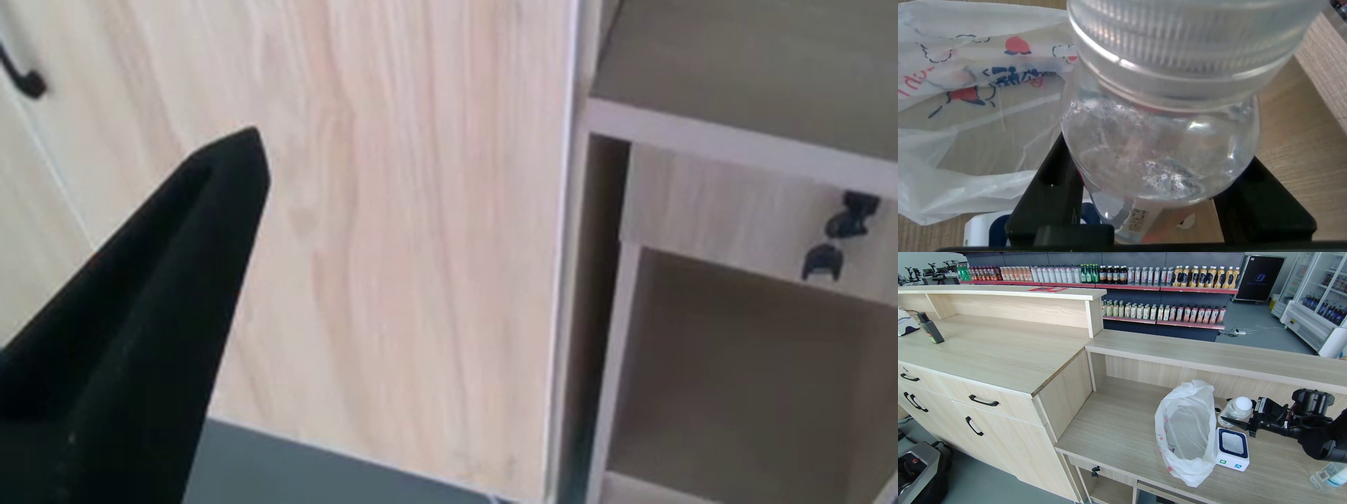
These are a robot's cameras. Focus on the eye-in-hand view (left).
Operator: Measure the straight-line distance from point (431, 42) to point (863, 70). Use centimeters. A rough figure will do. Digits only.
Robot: 27
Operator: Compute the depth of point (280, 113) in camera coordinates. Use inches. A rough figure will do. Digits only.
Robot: 25
